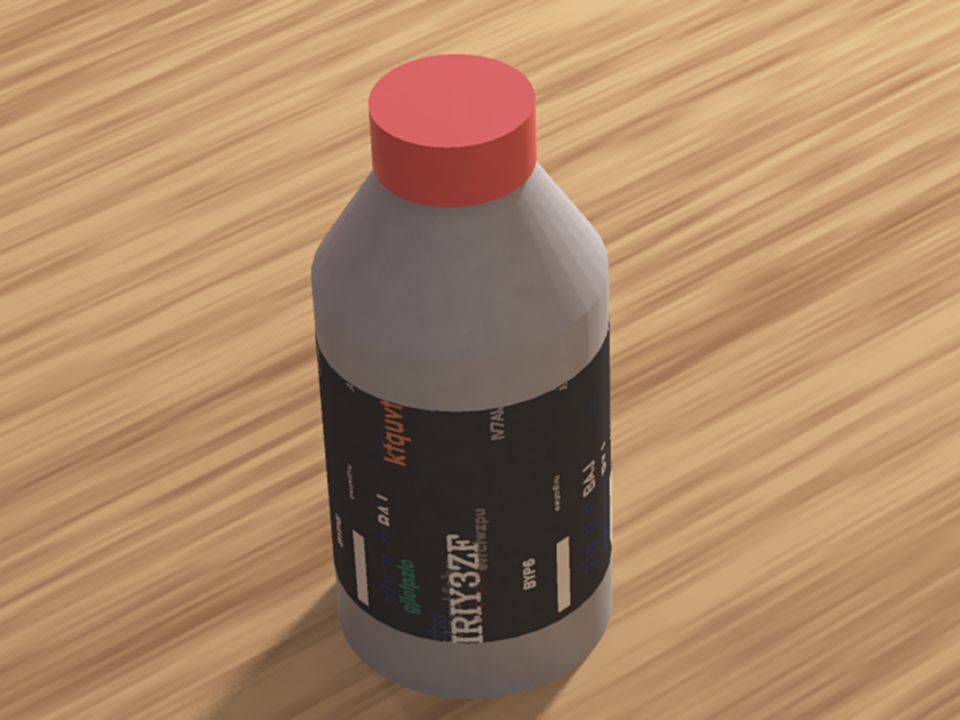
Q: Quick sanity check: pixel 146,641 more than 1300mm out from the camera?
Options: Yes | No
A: No
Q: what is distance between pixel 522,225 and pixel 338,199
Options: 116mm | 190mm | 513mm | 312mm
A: 190mm
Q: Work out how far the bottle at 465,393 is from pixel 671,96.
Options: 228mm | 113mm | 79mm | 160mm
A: 228mm
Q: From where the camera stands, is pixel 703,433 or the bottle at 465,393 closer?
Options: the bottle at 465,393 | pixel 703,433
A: the bottle at 465,393
